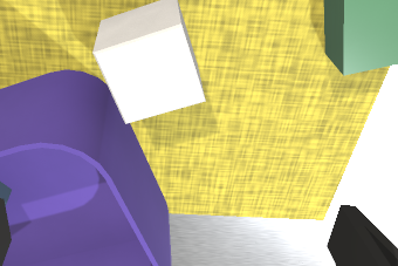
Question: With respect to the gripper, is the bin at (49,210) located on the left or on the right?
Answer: left

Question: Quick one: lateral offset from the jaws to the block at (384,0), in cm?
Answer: 11.2 to the right

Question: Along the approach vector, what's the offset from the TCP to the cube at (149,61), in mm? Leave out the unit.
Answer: 100

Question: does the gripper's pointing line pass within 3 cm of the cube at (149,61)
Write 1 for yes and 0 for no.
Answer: 1

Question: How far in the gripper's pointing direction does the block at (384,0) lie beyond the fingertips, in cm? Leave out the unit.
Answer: 11.5

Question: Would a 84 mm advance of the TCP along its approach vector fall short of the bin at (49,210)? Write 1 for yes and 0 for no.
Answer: 1

